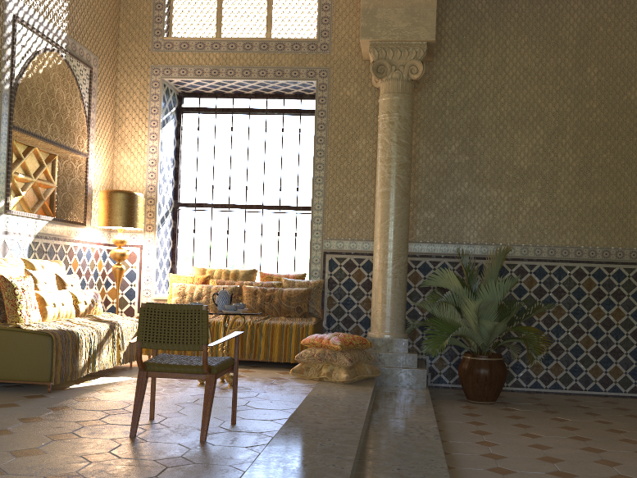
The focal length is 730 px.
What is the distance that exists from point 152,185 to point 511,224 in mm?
6431

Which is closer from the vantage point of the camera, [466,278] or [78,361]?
[78,361]

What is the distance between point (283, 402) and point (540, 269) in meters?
5.94

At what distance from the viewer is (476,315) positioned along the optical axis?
36.3ft

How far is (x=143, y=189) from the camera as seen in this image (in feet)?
43.6

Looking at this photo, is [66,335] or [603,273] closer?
[66,335]

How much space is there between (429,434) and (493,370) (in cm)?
332

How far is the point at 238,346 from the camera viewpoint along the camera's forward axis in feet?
23.6

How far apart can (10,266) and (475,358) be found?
669 centimetres

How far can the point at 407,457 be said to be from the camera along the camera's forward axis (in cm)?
677

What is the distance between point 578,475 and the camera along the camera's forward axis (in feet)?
23.0

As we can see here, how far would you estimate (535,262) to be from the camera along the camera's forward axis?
40.7ft

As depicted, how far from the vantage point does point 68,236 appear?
11.7 meters

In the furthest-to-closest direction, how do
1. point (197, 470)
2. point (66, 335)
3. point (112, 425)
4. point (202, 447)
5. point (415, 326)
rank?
point (415, 326)
point (66, 335)
point (112, 425)
point (202, 447)
point (197, 470)

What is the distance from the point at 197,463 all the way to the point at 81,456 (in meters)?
0.94

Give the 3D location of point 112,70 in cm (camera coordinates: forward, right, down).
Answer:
(1328, -369, -301)

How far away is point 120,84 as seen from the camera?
44.1 feet

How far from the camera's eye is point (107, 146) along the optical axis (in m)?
13.1

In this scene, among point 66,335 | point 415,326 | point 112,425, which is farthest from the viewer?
point 415,326

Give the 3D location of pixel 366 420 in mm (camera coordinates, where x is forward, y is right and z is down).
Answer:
(7870, 521, 1985)

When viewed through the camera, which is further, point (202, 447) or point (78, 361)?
point (78, 361)

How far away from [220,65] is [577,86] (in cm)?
629

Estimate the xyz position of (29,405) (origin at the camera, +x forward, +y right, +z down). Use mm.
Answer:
(7768, -3090, 1779)
